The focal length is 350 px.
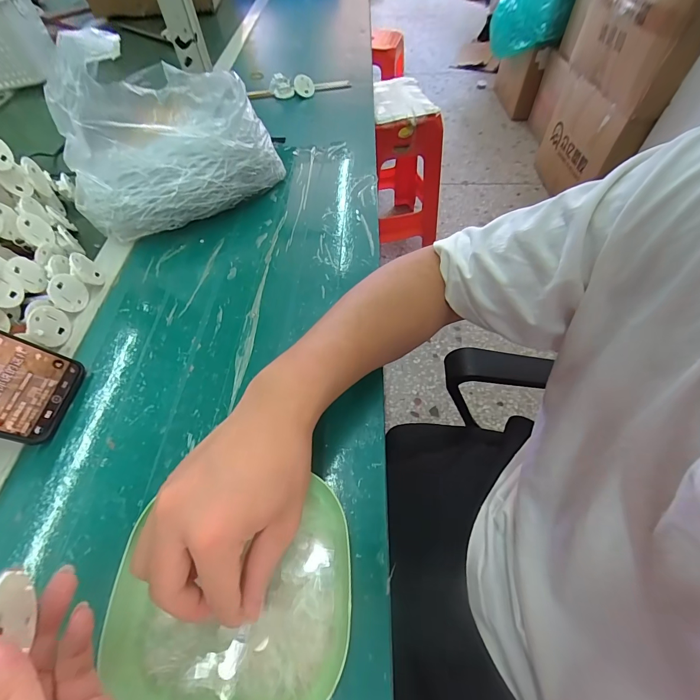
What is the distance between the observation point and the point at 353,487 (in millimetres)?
272

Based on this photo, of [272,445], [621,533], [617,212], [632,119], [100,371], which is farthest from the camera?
[632,119]

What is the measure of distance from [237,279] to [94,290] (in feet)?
0.516

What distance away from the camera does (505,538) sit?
15.02 inches

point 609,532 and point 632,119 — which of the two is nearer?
point 609,532

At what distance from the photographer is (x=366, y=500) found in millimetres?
267

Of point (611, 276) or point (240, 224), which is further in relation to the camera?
point (240, 224)

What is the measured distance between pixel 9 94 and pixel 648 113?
2.041 m

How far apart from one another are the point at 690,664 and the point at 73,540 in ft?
1.336

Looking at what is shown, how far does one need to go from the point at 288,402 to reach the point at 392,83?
157.4cm

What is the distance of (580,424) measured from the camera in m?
0.283

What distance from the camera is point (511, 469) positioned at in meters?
0.427

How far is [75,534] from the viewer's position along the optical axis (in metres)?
0.255

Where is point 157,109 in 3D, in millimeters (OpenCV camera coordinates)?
(-216, -270, 393)

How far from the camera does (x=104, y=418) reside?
12.07 inches

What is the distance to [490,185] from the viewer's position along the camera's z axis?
2012mm

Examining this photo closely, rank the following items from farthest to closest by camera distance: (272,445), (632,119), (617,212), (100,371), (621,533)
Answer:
(632,119)
(100,371)
(621,533)
(617,212)
(272,445)

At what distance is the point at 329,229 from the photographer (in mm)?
448

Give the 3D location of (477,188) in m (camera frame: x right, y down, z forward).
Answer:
(0.711, -0.895, 1.942)

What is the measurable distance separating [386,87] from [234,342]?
1474mm

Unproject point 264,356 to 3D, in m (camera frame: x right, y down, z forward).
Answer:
(-0.083, 0.007, 0.339)

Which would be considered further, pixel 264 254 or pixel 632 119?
pixel 632 119

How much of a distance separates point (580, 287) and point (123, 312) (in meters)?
0.426
